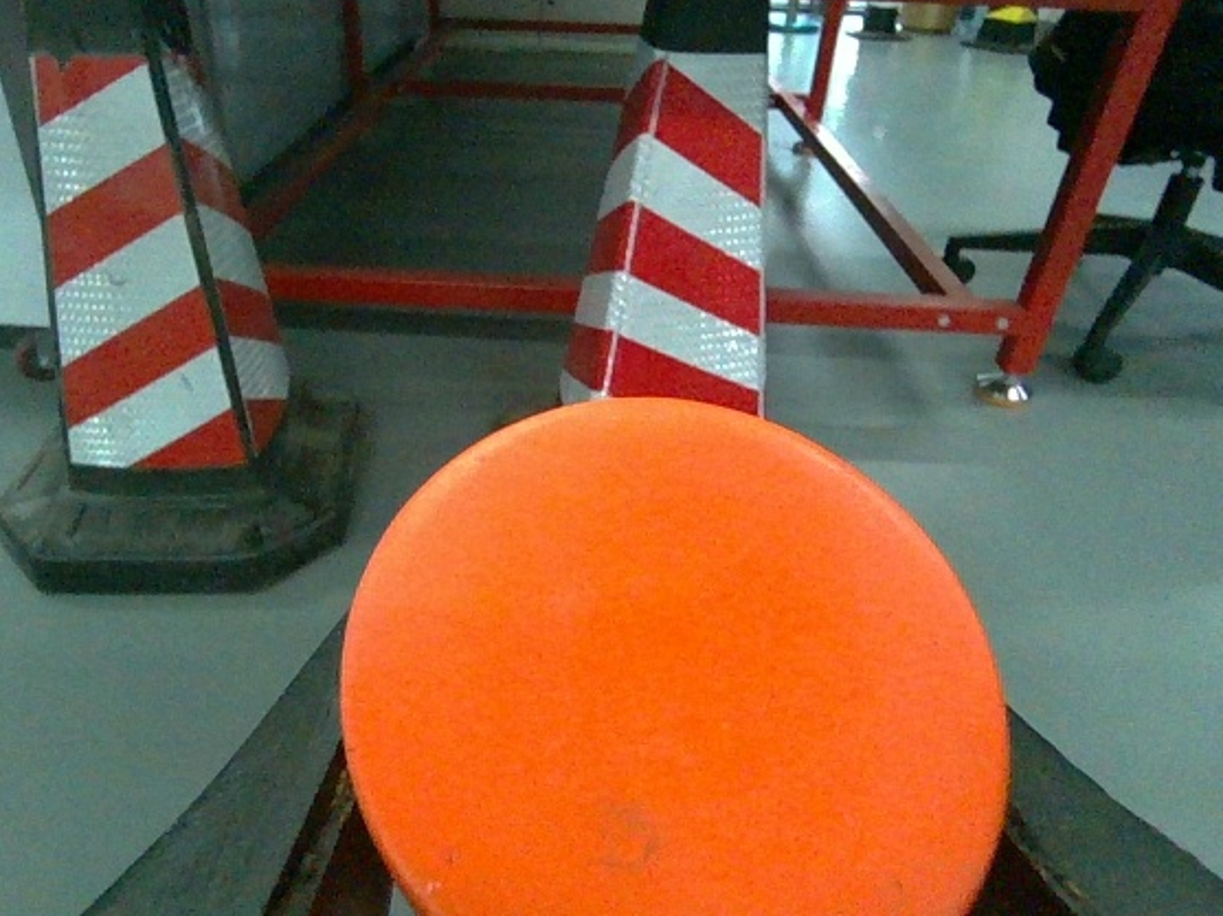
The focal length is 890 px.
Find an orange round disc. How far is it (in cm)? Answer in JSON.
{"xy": [672, 662], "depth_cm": 6.2}
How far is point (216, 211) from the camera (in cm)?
85.8
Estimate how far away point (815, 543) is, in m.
0.065
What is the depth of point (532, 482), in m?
0.066
